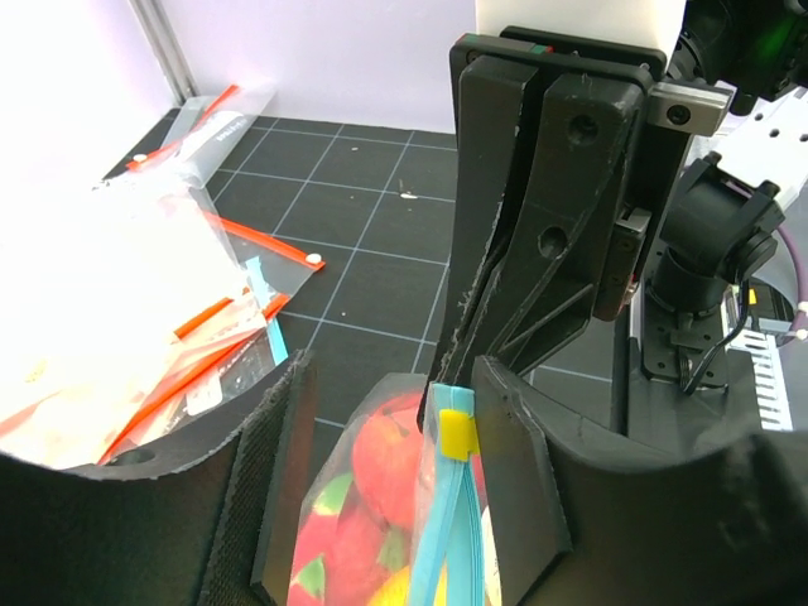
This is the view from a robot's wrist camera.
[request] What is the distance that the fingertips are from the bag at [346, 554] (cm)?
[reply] 18.8 centimetres
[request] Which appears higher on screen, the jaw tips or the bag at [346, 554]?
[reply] the jaw tips
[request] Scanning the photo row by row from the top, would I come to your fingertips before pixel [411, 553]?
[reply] yes
